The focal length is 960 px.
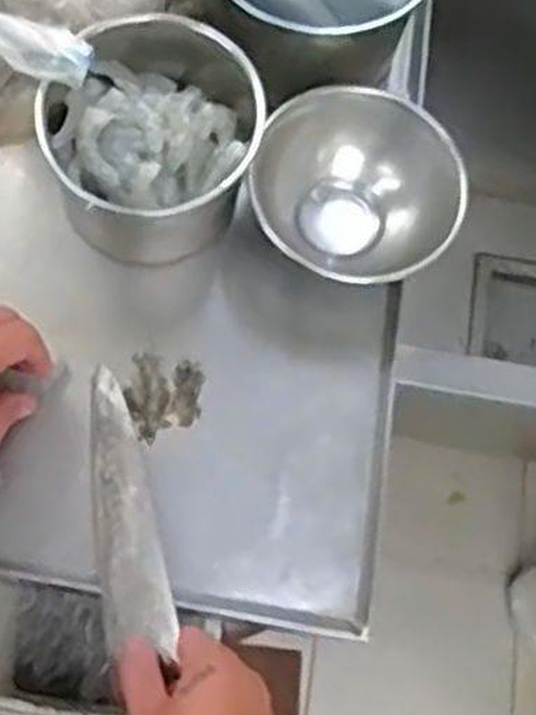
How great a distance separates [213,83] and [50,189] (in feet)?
0.498

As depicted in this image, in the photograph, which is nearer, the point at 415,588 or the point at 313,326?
the point at 313,326

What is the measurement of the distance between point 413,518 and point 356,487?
2.981 feet

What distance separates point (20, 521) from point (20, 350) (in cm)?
12.7

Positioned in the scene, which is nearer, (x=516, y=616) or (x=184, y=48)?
(x=184, y=48)

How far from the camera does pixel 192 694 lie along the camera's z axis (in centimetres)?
54.8

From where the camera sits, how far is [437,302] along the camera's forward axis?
4.310ft

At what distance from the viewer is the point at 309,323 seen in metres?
0.799

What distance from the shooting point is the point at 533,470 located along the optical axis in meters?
1.494

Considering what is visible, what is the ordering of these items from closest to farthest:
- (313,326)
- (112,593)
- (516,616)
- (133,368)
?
(112,593) → (133,368) → (313,326) → (516,616)

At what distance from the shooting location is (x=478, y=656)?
5.003 feet

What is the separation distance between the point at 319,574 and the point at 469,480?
908 millimetres

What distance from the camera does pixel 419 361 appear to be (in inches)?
37.26

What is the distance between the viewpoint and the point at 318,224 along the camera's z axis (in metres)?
0.747

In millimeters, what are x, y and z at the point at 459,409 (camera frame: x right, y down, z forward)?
(286, 78, 1500)

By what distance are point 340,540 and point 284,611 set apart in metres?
0.061

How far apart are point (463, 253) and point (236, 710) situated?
0.892 m

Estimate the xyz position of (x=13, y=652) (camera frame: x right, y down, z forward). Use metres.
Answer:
(-0.345, 0.399, 1.285)

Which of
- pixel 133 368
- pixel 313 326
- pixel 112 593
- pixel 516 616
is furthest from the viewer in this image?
pixel 516 616

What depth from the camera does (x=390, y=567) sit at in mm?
1593

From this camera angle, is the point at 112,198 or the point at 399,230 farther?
the point at 399,230

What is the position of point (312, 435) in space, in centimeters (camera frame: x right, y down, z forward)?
(3.1, 5.5, 70.1)

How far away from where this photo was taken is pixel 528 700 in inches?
58.31
